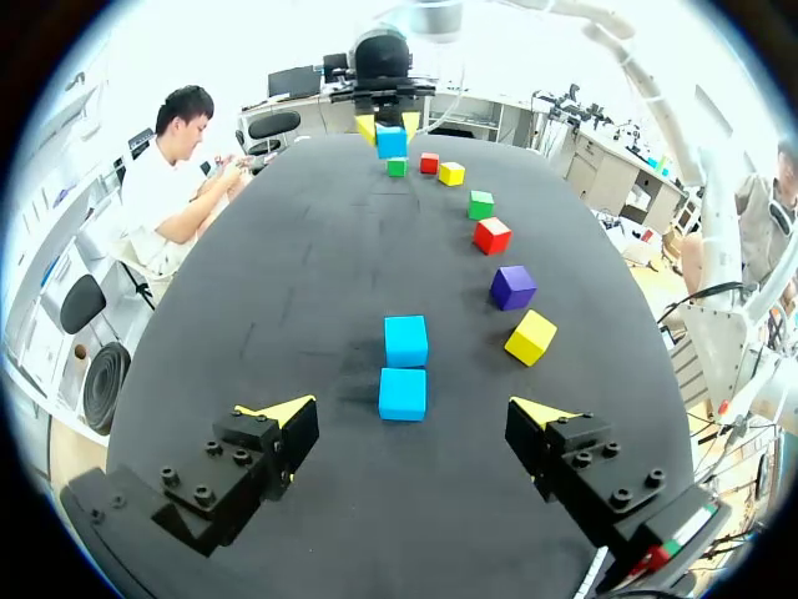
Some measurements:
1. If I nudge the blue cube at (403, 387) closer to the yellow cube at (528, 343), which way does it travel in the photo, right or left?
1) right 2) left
1
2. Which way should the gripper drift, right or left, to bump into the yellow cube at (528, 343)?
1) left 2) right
2
